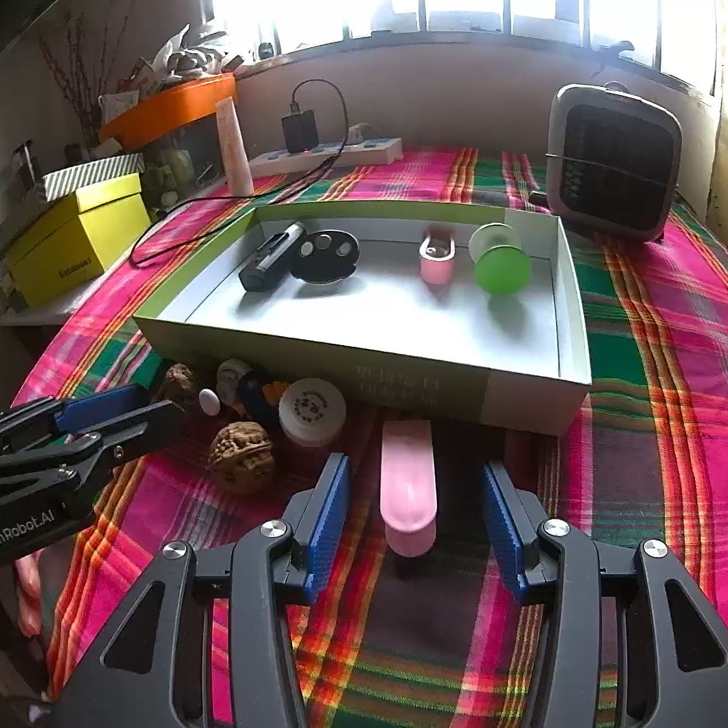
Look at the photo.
If I put my fingers on the left side of the black oval disc, from the camera's view, are they between the black oval disc and the grey heater?
no

Suppose someone mistakenly exchanged the positions of the grey heater and the pink clip. Would the grey heater end up on the right or left of the pink clip from this camera's view?
left

To keep the black oval disc from colliding with the green spool, which sideways direction in the image should it not be moved, right or left?
right

